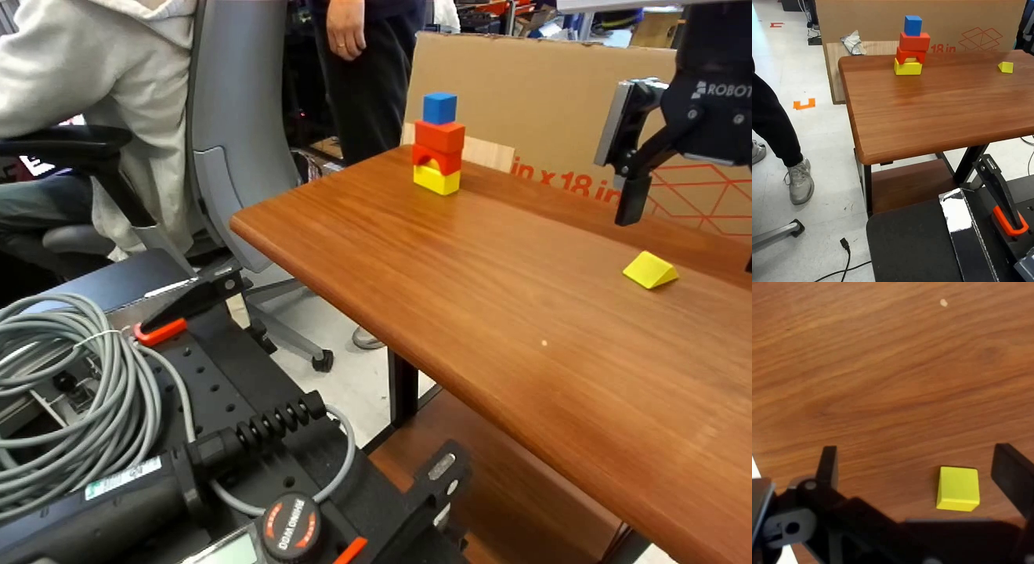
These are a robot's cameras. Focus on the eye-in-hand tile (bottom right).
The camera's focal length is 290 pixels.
- How far is the yellow block near (x=959, y=486) from me, looking through this camera?
[A] 12.1 centimeters
[B] 35.5 centimeters
[C] 17.3 centimeters
[D] 24.8 centimeters
- D
- What depth would a depth sensor at the camera report for the spot at (x=987, y=490)?
[A] 78.5 centimeters
[B] 26.0 centimeters
[C] 45.2 centimeters
- B
- Are the camera and the spot at (x=785, y=422) separated by more than 30 centimeters?
[A] No
[B] Yes
- A
- Could you work out the distance between the yellow block near (x=959, y=486) and the spot at (x=756, y=403)?
[A] 18.9 centimeters
[B] 9.4 centimeters
- A
- Compute the norm of the vector from the spot at (x=871, y=390) to the spot at (x=766, y=468).
[A] 22.6 centimeters
[B] 12.6 centimeters
[C] 7.0 centimeters
[D] 40.5 centimeters
- B
- distance camera the spot at (x=766, y=468)
[A] 141.8 centimeters
[B] 80.7 centimeters
[C] 45.9 centimeters
[D] 26.1 centimeters
- D
- The spot at (x=756, y=403) — depth?
[A] 24.4 centimeters
[B] 13.9 centimeters
[C] 7.9 centimeters
[D] 4.5 centimeters
- A
